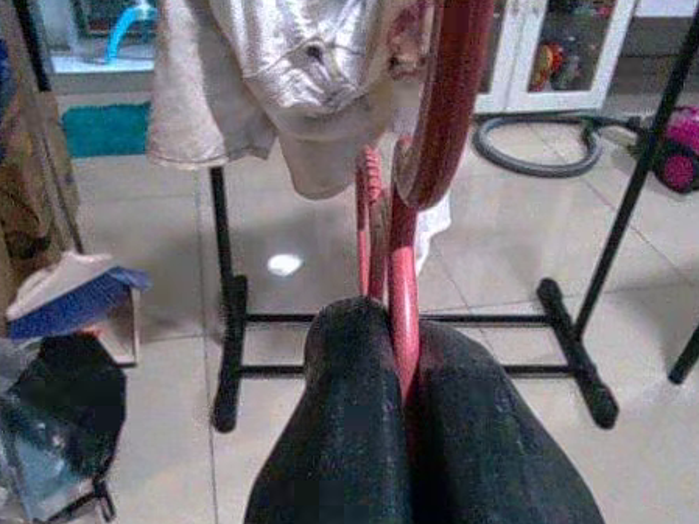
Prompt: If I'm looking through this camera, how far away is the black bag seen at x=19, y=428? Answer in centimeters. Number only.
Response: 85.3

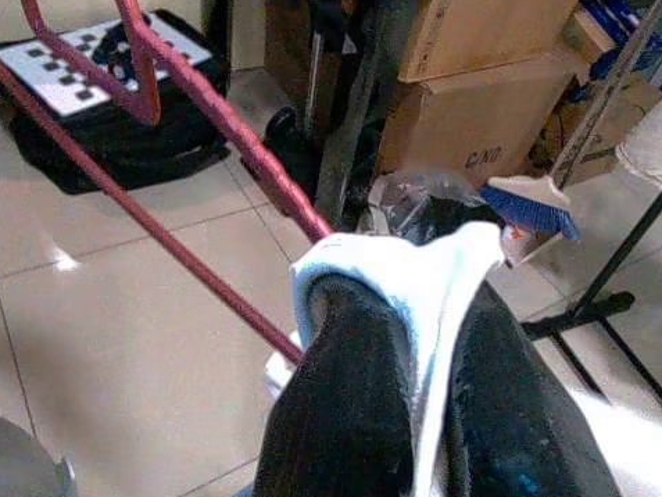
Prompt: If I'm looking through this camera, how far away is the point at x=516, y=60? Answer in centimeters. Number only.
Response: 119.3

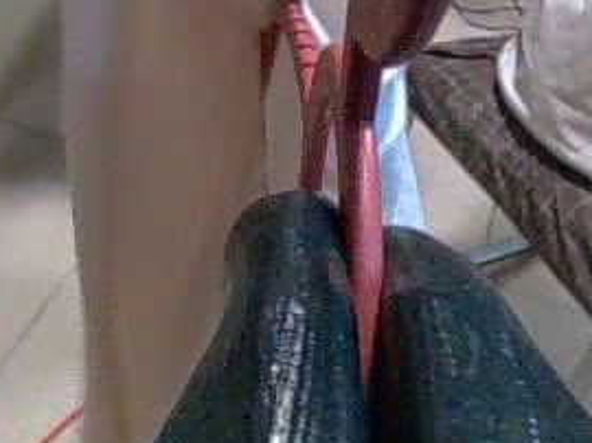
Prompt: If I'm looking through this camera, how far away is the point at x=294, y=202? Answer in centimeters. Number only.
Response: 8.8

